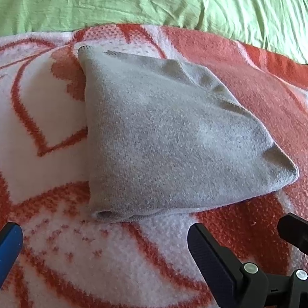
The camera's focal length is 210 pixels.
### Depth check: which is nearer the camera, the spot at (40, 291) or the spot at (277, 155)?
The spot at (40, 291)

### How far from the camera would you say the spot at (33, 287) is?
12.8 cm

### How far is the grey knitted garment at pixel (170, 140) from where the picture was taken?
20.7 cm

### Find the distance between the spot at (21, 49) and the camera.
38.5 cm

